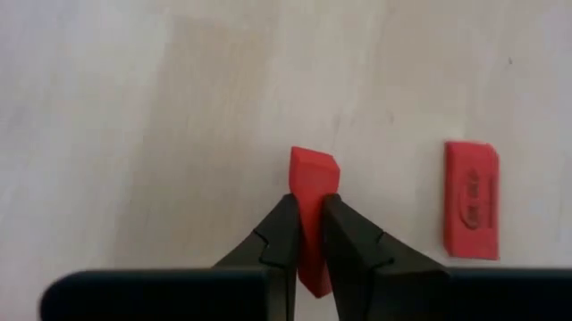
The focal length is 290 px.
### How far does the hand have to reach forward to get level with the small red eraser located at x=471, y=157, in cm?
1.8 centimetres.

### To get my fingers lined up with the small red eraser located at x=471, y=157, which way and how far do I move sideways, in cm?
Right by 6.8 centimetres.

